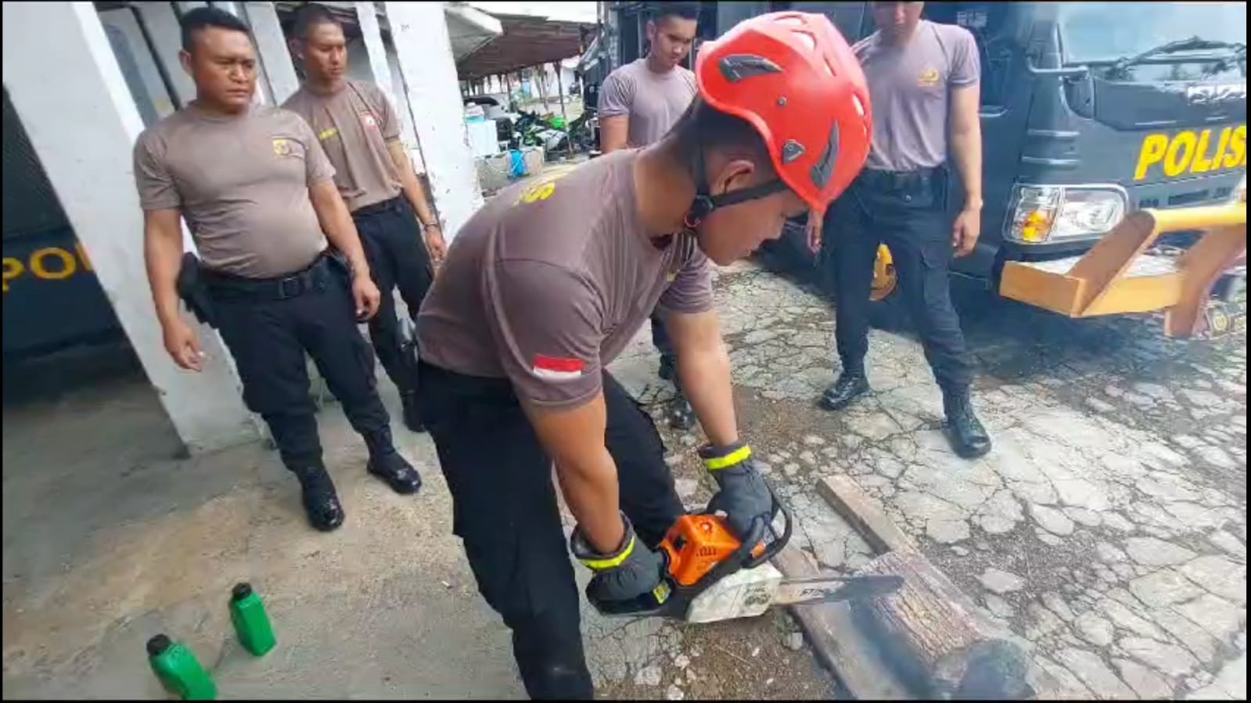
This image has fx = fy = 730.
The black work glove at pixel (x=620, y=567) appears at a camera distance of 1286 millimeters.
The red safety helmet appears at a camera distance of 893 millimeters.
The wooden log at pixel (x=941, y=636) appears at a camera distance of 1126 millimeters.
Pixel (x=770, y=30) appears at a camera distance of 862 millimeters.
